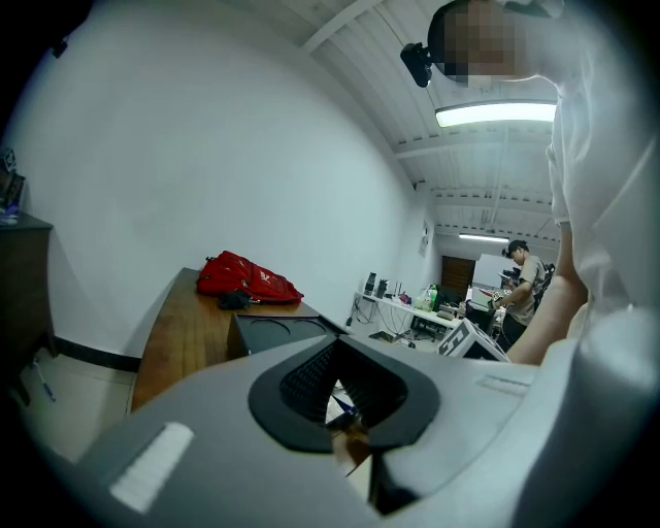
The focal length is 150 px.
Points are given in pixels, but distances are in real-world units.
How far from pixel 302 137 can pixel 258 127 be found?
0.977ft

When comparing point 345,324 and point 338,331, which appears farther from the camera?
point 345,324

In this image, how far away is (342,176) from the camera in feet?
3.73

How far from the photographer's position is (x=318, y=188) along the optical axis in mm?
1010

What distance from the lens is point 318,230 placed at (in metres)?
1.08

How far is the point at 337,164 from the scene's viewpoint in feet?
3.54

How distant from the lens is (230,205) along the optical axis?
686mm

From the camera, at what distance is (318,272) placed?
1140 mm

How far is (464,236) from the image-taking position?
8.333 ft

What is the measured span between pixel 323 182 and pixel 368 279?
36.75 inches

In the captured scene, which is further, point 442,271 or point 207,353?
point 442,271

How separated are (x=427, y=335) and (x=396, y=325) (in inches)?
42.44

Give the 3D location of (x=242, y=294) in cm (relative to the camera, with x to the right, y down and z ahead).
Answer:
(-30.6, 10.8, 49.1)

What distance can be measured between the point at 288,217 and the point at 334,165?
1.841 feet

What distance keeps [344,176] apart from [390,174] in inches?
31.83

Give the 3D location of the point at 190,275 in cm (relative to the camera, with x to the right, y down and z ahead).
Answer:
(-60.9, 5.4, 53.7)

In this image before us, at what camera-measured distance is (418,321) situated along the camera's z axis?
2759mm

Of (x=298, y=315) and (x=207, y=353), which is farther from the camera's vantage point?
(x=298, y=315)

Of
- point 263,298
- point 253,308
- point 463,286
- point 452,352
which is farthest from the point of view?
point 463,286

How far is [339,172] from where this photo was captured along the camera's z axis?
1.11 m

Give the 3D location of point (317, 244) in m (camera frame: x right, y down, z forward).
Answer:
(-0.101, -0.131, 1.094)

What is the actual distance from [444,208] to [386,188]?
1.93m

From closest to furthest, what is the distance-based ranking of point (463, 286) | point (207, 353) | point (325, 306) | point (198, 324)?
1. point (207, 353)
2. point (198, 324)
3. point (325, 306)
4. point (463, 286)
